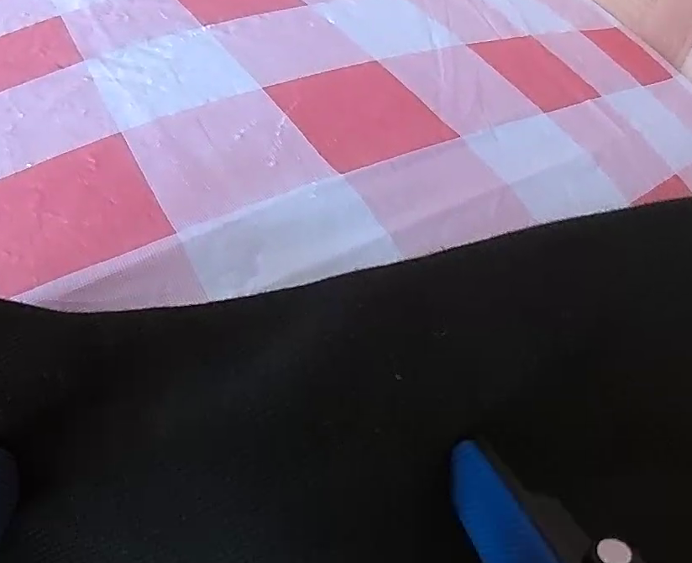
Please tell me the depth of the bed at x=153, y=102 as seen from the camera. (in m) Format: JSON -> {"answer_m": 0.176}
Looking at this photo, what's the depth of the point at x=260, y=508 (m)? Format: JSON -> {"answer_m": 0.094}
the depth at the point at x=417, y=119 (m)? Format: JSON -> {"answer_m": 0.193}
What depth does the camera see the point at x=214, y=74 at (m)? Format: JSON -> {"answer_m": 0.190}
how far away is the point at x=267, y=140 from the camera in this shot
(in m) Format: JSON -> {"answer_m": 0.173}
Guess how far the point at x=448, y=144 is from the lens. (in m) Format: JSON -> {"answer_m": 0.189}
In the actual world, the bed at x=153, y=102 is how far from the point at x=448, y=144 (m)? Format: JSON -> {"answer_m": 0.111}
